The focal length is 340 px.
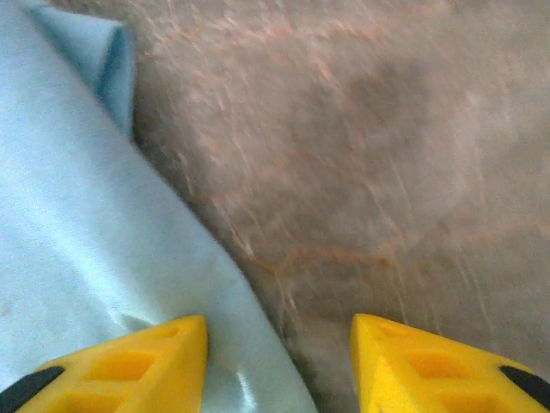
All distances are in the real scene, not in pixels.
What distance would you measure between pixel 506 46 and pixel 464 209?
3.5cm

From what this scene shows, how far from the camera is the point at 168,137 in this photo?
91 mm

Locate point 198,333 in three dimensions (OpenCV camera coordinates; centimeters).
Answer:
(-2.0, 3.3, 8.4)

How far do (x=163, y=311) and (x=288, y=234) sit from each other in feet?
0.128

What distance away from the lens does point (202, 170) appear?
91 mm

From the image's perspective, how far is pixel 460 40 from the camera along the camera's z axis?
7.0 centimetres

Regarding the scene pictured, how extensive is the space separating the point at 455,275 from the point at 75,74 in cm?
10.7

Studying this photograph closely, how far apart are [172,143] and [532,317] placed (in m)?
0.101

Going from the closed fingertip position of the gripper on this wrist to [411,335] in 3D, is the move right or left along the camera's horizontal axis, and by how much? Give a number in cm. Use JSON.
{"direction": "right", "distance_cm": 3.0}

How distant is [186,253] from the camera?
0.089 m

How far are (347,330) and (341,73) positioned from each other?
68 millimetres

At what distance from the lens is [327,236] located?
0.088 meters

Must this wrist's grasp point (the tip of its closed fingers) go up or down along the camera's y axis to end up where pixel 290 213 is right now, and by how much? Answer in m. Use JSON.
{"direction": "up", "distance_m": 0.033}

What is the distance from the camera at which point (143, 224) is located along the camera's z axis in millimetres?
86

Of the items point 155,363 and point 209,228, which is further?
point 209,228

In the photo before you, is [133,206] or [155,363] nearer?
[155,363]

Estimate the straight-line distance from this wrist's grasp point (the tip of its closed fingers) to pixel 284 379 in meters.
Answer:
0.015

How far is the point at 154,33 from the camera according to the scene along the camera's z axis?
0.277ft

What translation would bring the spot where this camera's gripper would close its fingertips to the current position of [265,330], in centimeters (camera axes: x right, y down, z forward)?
(-0.4, 0.0, 0.1)

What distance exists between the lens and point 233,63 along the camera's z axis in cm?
8.2

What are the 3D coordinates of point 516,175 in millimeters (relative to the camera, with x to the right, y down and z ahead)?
(53, -6, 74)

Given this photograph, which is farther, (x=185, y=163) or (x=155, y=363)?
(x=185, y=163)

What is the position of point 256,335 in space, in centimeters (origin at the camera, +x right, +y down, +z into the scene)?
(-0.6, 3.6, 9.3)

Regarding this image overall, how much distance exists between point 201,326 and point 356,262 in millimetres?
43

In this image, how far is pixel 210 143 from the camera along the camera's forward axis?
8.9 cm
